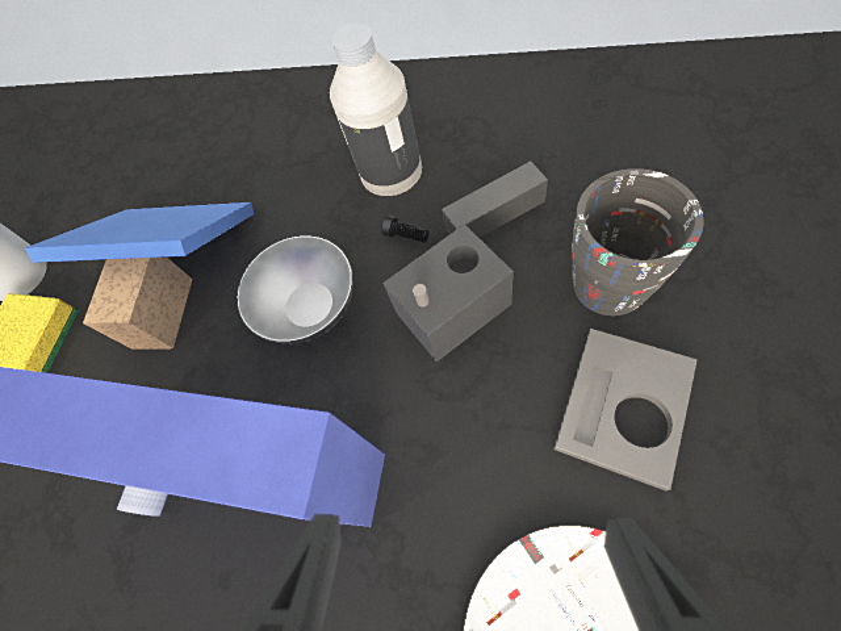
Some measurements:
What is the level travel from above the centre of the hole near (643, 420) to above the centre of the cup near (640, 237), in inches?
5
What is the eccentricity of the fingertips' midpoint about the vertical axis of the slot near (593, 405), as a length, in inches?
5
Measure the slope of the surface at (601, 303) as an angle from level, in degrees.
82
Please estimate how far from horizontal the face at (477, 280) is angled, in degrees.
0
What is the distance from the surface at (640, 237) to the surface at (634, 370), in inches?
4
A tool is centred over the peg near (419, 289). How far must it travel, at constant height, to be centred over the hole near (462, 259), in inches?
2
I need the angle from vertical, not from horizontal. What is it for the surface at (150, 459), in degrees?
90
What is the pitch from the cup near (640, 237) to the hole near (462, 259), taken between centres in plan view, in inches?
5
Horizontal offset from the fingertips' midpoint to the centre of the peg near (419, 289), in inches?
6
